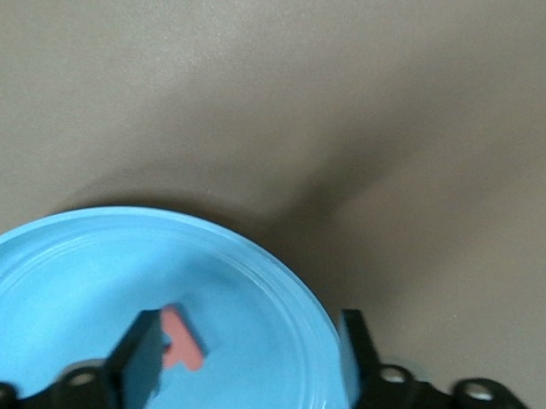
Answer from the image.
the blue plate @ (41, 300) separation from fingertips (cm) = 10.4
